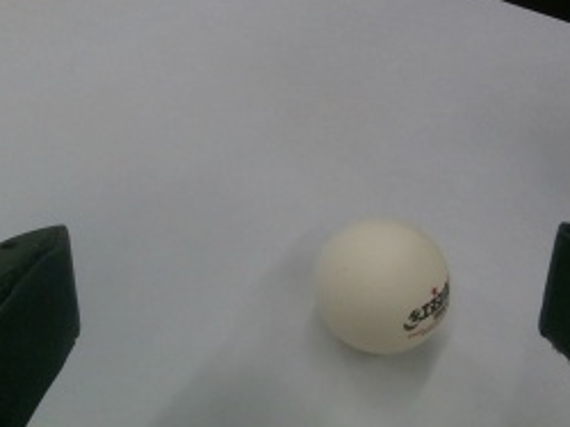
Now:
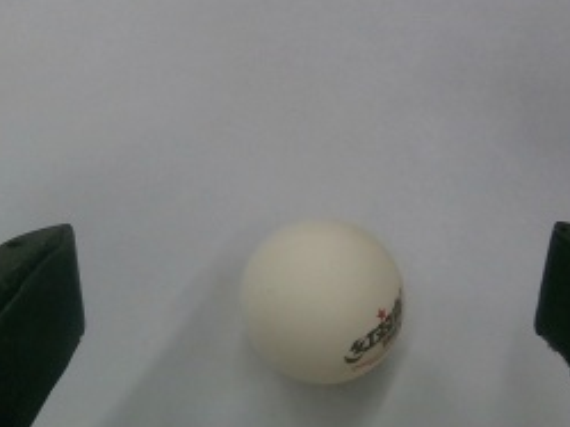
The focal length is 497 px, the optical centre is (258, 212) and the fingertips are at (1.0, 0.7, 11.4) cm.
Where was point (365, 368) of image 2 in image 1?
[419, 339]
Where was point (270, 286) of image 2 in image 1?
[344, 265]
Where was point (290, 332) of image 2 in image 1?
[359, 302]
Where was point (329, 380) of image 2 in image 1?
[387, 350]
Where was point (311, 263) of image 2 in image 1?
[377, 248]
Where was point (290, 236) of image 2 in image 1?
[355, 230]
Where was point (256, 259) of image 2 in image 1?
[327, 250]
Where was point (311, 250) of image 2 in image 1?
[377, 238]
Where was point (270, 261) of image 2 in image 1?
[341, 248]
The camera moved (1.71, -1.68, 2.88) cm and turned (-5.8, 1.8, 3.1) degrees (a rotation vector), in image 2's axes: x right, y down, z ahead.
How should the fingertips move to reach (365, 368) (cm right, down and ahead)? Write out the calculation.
In image 1: (419, 339)
Lens distortion: small
Corrected for the turn = (419, 339) rotated by (5.8, -1.8, -3.1) degrees = (404, 278)
Parallax in y = 278 − 368 = -90 px
Pixels from centre = 278 − 212 = 66 px
Depth = (focal length × move down − pixels from centre × move ahead) ÷ parallax = (497 × (-1.68) − 66 × 2.88) ÷ (-90) = (-834.96 − 190.08) ÷ (-90) = -1025.04 ÷ (-90) = 11.4 cm
Right of the camera = (x − centre x) × depth ÷ focal length = (365 − 258) × 11.4 ÷ 497 = 2.5 cm
Down from the camera = (y − centre y) × depth ÷ focal length = (368 − 212) × 11.4 ÷ 497 = 3.6 cm
From the fingertips = (right, down, depth) − fingertips = (2.5, 3.6, 11.4) − (1.0, 0.7, 11.4) = (1.5, 2.9, 0.0) cm
Would closing now pinch that exact spot? no
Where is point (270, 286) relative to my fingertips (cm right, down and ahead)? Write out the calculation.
In image 1: (344, 265)
Lens distortion: small
Corrected for the turn = (344, 265) rotated by (5.8, -1.8, -3.1) degrees = (329, 210)
Parallax in y = 210 − 286 = -76 px
Pixels from centre = 210 − 212 = -2 px
Depth = (focal length × move down − pixels from centre × move ahead) ÷ parallax = (497 × (-1.68) − (-2) × 2.88) ÷ (-76) = (-834.96 − (-5.76)) ÷ (-76) = -829.2 ÷ (-76) = 10.9 cm
Right of the camera = (x − centre x) × depth ÷ focal length = (270 − 258) × 10.9 ÷ 497 = 0.3 cm
Down from the camera = (y − centre y) × depth ÷ focal length = (286 − 212) × 10.9 ÷ 497 = 1.6 cm
From the fingertips = (right, down, depth) − fingertips = (0.3, 1.6, 10.9) − (1.0, 0.7, 11.4) = (-0.7, 0.9, -0.5) cm
Would closing now pinch that exact spot? yes
